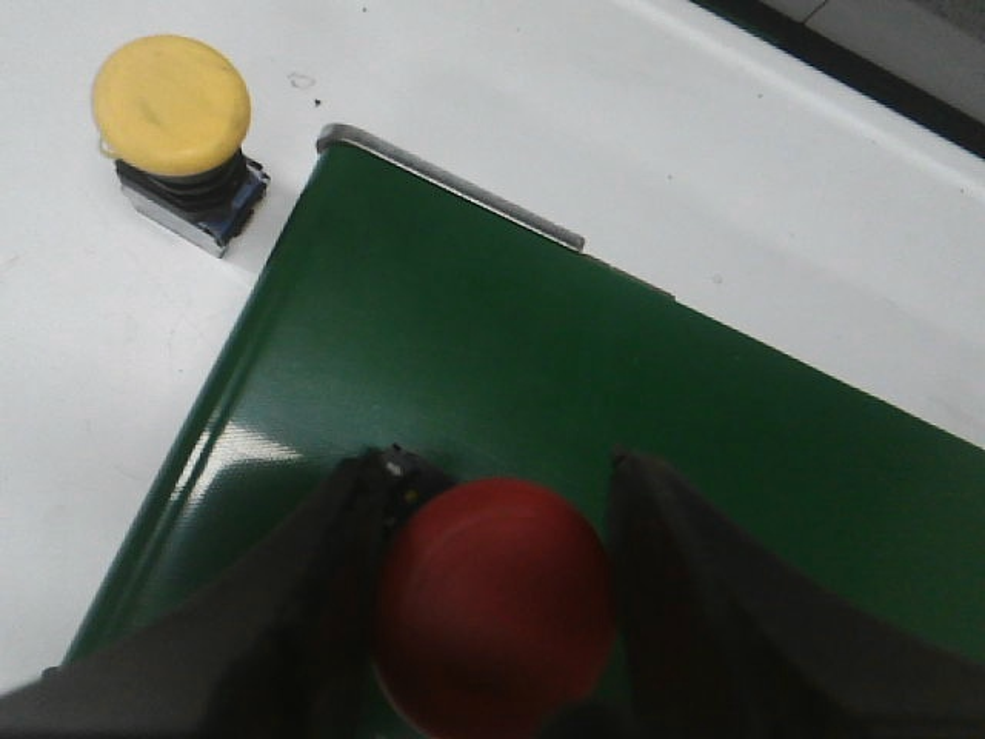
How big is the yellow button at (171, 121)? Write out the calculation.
Real span ≈ 3.7 cm
Edge pixels: (171, 36), (171, 174)
Apparent span = 174 − 36 = 138 px
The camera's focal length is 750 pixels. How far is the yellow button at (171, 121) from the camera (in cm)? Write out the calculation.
Depth = focal length × real span / apparent span = 750 × 3.7 / 138 = 20.1 cm
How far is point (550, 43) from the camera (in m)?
0.318
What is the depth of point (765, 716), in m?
0.071
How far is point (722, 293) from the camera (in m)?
0.313
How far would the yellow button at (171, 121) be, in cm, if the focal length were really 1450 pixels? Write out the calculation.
Depth = focal length × real span / apparent span = 1450 × 3.7 / 138 = 38.9 cm
